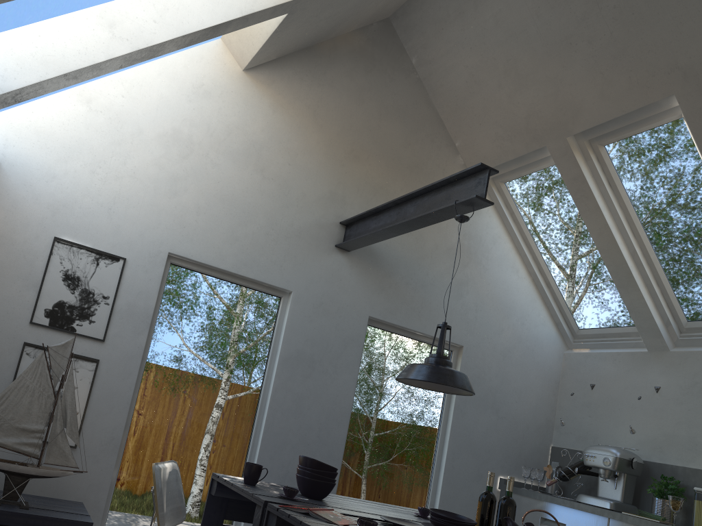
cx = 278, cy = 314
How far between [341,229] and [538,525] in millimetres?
2818

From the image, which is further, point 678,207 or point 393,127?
point 393,127

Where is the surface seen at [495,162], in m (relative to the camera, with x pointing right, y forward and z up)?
(1.86, 5.07, 1.28)

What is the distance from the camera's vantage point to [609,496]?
183 inches

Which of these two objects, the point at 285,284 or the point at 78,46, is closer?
the point at 78,46

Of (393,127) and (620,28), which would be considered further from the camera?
(393,127)

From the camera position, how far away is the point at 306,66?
15.6 feet

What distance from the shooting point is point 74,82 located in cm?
317

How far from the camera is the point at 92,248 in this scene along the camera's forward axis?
3959 mm

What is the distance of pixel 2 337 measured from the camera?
371 centimetres

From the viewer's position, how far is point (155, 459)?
4.13m

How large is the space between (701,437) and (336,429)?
2.65 m

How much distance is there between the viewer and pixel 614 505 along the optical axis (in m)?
4.44

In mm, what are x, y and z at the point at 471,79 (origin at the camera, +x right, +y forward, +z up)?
(1579, 4809, 1887)

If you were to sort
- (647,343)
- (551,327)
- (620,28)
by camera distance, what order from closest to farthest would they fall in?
(620,28), (647,343), (551,327)

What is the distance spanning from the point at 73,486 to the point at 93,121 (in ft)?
7.90

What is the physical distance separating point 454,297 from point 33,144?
11.5 ft

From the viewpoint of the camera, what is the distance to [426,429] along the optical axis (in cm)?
504

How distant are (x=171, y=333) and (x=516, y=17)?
3328mm

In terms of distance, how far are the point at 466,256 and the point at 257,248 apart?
6.50 ft

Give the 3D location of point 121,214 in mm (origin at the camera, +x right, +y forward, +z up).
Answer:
(-1046, 4067, 680)

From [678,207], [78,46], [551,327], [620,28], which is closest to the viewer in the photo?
[78,46]

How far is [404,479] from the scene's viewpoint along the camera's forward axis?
491 centimetres
